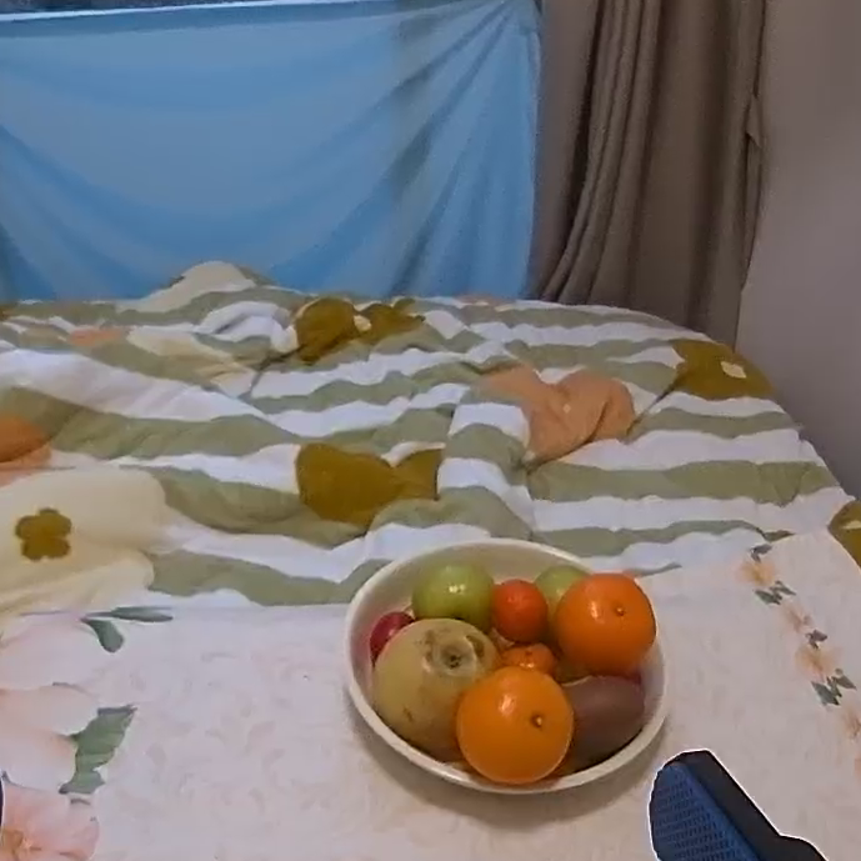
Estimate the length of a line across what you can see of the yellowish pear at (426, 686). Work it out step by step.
Real size ≈ 7.0 cm
Endpoints: (410, 742), (448, 618)
Apparent size = √((448 − 410)² + (742 − 618)²) = 130 px
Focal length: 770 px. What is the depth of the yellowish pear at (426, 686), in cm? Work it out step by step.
Distance = focal length × real size / apparent size = 770 × 7.0 / 130 = 41.5 cm
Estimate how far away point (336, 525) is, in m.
0.88
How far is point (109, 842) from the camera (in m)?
0.38
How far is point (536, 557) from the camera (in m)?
0.52
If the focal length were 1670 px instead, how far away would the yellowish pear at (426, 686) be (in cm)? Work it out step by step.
Distance = focal length × real size / apparent size = 1670 × 7.0 / 130 = 89.9 cm
